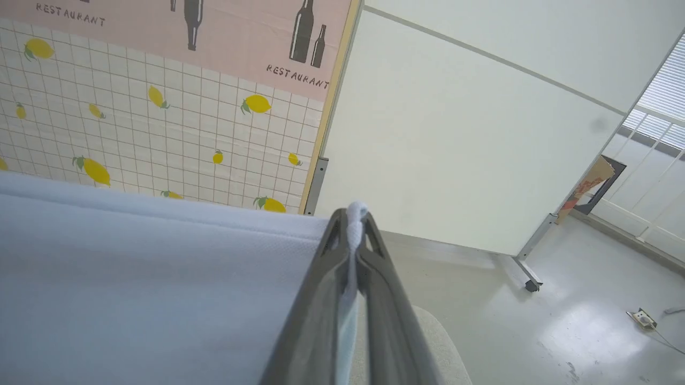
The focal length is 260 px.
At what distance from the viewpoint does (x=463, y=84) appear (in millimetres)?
933

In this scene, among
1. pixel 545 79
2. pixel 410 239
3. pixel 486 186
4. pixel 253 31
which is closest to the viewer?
pixel 253 31

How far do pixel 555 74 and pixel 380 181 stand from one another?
742 mm

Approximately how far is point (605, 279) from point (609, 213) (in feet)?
3.518

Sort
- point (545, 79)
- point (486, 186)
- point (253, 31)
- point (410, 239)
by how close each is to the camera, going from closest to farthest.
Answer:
point (253, 31)
point (545, 79)
point (486, 186)
point (410, 239)

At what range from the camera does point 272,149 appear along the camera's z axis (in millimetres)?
842

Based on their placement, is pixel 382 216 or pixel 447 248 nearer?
pixel 382 216

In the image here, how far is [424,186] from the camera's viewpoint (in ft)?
3.711

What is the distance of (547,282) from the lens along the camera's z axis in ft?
4.537

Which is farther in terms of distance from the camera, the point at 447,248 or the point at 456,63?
the point at 447,248

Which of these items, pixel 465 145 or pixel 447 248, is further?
pixel 447 248

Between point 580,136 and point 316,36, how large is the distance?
1.132 metres

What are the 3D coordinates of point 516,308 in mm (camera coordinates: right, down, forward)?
(767, 518, 1157)

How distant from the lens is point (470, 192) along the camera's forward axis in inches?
45.95

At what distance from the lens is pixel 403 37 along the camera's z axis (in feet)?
2.774

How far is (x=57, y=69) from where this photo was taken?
0.678m

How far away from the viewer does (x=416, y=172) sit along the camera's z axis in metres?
1.095

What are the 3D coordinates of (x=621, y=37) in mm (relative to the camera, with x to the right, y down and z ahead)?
(992, -553, 886)

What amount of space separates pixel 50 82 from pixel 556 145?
1.753 metres

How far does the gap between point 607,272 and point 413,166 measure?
162.4cm

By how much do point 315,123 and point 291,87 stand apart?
0.403 ft

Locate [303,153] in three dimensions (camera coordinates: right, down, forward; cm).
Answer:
(-12.6, -12.2, 85.6)

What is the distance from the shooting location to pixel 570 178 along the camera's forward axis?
1.172 m
